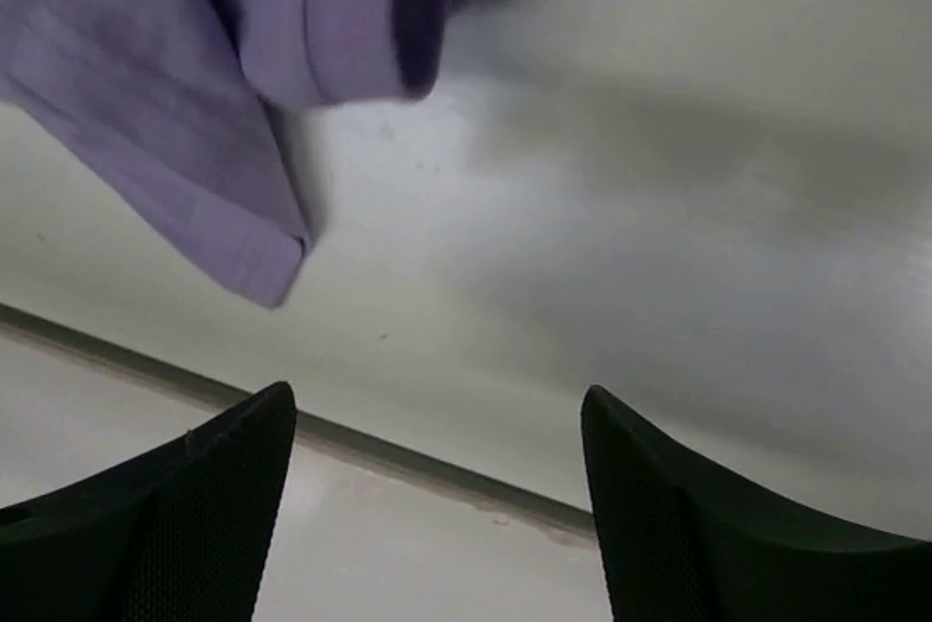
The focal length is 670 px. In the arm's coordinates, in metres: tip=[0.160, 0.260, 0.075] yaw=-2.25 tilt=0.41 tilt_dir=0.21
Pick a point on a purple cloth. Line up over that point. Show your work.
Purple cloth: at (139, 31)
Where the gripper would land: (515, 258)
Gap right in the picture: about -0.081 m
Gap up in the picture: about 0.067 m
Picture right, in the arm's axes = (cos(yaw), sin(yaw)) = (cos(-2.25), sin(-2.25)) = (-0.628, -0.778)
Picture up, in the arm's axes = (-sin(yaw), cos(yaw)) = (0.778, -0.628)
Move = gap right * picture right + gap up * picture up = -0.081 * (-0.628, -0.778) + 0.067 * (0.778, -0.628) = (0.103, 0.021) m
Target = tip + move = (0.160, 0.260) + (0.103, 0.021) = (0.263, 0.281) m
Distance to move = sqrt(0.103^2 + 0.021^2) = 0.105 m
Already lined up (within 0.02 m)? 0.105 >= 0.02, so no
